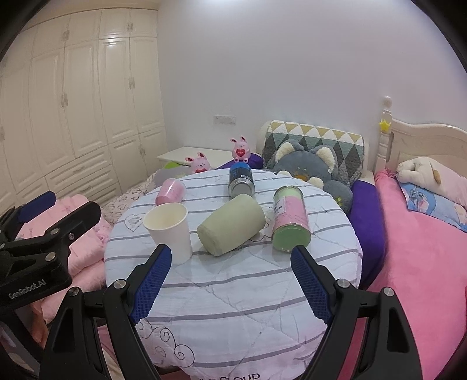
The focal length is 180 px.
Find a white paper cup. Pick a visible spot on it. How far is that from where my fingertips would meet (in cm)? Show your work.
Where the fingertips would meet: pixel (231, 250), depth ≈ 12.9 cm
White paper cup: pixel (170, 231), depth ≈ 23.6 cm
Forward = object depth - fingertip depth = 23.6 - 12.9 = 10.7 cm
Right of the fingertips ≈ -8.3 cm
Down from the fingertips ≈ 0.6 cm
Straight-line distance = √(forward² + right² + down²) = √(10.7² + (-8.3)² + 0.6²) = 13.6 cm
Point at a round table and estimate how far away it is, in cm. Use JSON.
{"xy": [233, 295], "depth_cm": 22.6}
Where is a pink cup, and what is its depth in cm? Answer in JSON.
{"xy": [170, 191], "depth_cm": 40.4}
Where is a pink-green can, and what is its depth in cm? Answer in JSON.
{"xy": [290, 219], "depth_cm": 26.8}
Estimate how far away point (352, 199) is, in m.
0.702
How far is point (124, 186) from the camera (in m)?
1.817
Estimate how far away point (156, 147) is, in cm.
201.9
